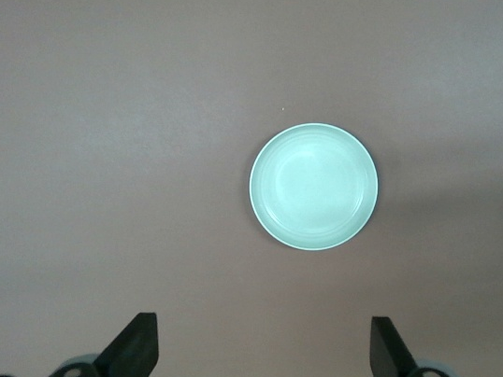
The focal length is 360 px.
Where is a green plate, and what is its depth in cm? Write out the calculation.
Position in the image: (314, 177)
Opposite edges: (250, 186), (377, 186)
Size in the image = 377 - 250 = 127 px
Actual size ≈ 18.4 cm
Depth = focal length * actual size / size in the image = 360 * 18.4 / 127 = 52.2 cm
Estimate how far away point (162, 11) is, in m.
0.511
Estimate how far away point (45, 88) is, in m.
0.536
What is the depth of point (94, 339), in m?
0.599
